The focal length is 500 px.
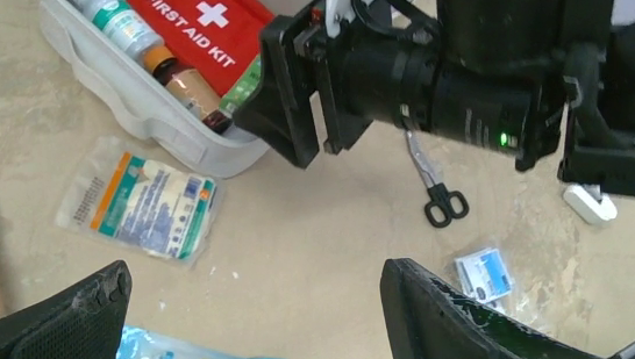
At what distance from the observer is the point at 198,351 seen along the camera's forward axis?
1.373 ft

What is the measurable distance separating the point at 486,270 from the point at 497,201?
0.111m

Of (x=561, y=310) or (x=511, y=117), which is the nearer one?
(x=511, y=117)

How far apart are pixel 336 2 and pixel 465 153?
414mm

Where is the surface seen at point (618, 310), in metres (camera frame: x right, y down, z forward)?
(0.379, 0.166, 0.644)

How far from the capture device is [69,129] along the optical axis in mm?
449

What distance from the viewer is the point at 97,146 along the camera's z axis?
17.42 inches

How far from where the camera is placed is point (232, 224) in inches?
18.88

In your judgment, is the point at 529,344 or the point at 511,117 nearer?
the point at 529,344

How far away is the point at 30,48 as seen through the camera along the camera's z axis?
46.3 cm

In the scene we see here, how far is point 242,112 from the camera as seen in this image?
1.157 ft

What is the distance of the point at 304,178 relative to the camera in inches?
20.94

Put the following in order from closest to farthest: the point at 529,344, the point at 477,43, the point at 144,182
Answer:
1. the point at 529,344
2. the point at 477,43
3. the point at 144,182

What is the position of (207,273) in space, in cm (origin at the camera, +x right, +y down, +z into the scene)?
(-10.1, 8.6, 45.2)

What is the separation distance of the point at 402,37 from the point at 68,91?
1.107ft

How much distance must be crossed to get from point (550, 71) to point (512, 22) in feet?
0.117

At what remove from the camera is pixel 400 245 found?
21.57 inches

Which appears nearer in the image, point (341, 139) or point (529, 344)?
point (529, 344)

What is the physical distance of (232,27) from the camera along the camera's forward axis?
0.534 meters

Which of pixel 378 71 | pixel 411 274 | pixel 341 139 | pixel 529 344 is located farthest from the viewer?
pixel 341 139

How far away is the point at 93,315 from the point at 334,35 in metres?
0.205

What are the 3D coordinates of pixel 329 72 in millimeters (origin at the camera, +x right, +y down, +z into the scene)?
(6, -60, 283)

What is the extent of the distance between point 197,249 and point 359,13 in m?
0.262
